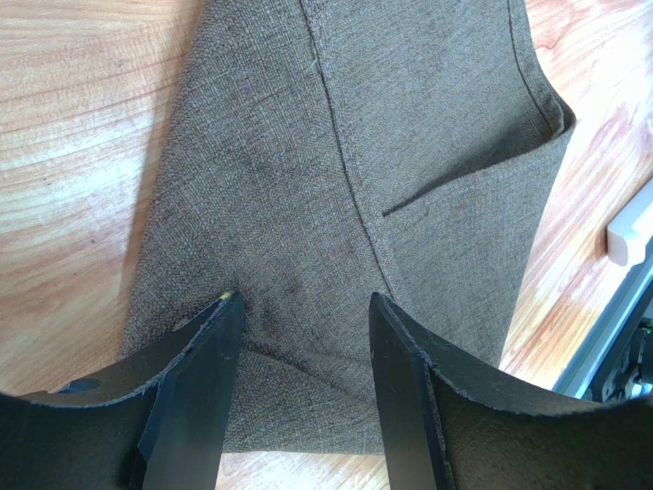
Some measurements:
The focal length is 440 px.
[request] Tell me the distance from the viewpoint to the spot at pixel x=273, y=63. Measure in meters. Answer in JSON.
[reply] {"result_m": 0.149}
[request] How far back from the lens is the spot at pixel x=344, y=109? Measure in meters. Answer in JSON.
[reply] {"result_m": 0.173}
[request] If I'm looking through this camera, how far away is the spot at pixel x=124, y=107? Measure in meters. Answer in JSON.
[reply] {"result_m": 0.123}
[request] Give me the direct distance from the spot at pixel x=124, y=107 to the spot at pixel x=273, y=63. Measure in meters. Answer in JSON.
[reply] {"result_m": 0.052}
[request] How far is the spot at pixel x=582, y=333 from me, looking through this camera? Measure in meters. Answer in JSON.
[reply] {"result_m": 0.389}
